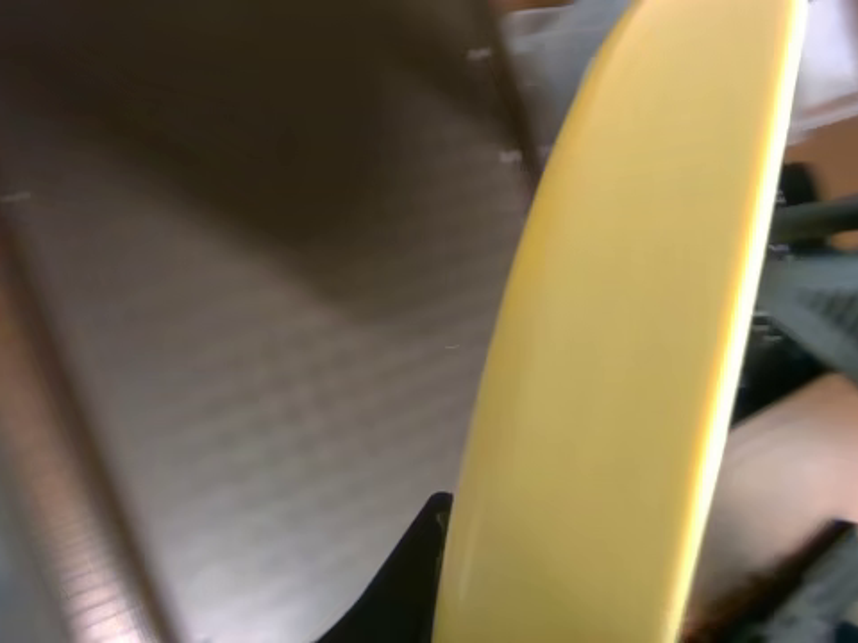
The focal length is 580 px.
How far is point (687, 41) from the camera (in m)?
0.071
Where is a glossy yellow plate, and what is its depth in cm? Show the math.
Location: (597, 438)
Endpoints: (506, 295), (741, 348)
Apparent size = sqrt((741 - 506)^2 + (348 - 295)^2) = 241 px
True size: about 2.7 cm
Depth = focal length * true size / apparent size = 580 * 2.7 / 241 = 6.5 cm
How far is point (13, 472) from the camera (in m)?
0.242
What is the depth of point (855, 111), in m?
0.521
